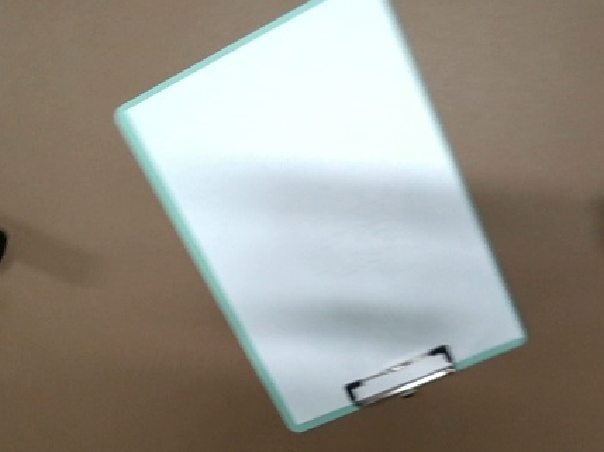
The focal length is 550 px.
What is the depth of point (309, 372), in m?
0.47
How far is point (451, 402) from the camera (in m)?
0.48
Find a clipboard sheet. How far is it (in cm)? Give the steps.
Pixel: (294, 155)
Edges: (243, 39), (403, 361)
Size in the image = sqrt((403 - 243)^2 + (361 - 39)^2) = 360 px
Real size: about 28.2 cm
Distance = focal length * real size / size in the image = 550 * 28.2 / 360 = 43.1 cm
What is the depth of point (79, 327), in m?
0.48
